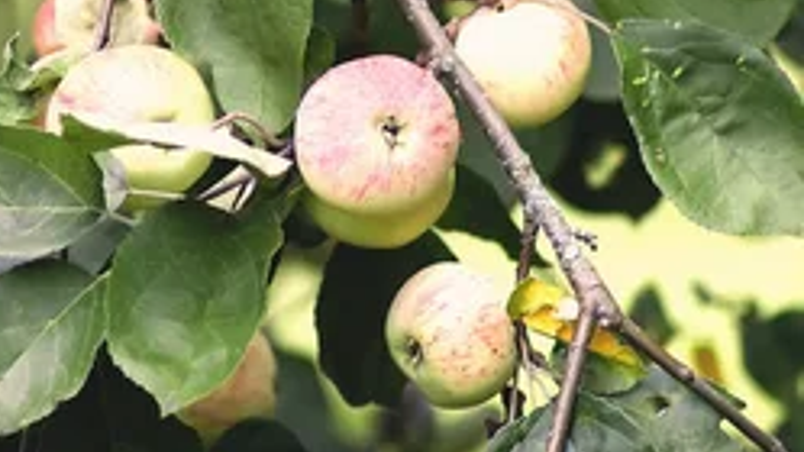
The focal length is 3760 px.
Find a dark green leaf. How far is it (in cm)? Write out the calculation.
Position in the image: (188, 298)
Opposite edges: (150, 392), (227, 214)
Size in the image = √((227 - 150)² + (392 - 214)²) = 194 px
Real size ≈ 6.0 cm
Distance from the camera = focal length · real size / size in the image = 3760 · 6.0 / 194 = 116.3 cm
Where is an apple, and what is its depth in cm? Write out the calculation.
Position in the image: (376, 150)
Opposite edges: (376, 56), (379, 246)
Size in the image = √((379 - 376)² + (246 - 56)²) = 190 px
Real size ≈ 6.0 cm
Distance from the camera = focal length · real size / size in the image = 3760 · 6.0 / 190 = 118.7 cm
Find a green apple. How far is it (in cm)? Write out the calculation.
Position in the image: (453, 334)
Opposite edges: (431, 269), (476, 405)
Size in the image = √((476 - 431)² + (405 - 269)²) = 143 px
Real size ≈ 4.6 cm
Distance from the camera = focal length · real size / size in the image = 3760 · 4.6 / 143 = 121.0 cm
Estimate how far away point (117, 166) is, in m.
1.181
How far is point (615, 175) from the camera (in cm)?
172.7
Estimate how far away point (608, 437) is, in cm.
115.5
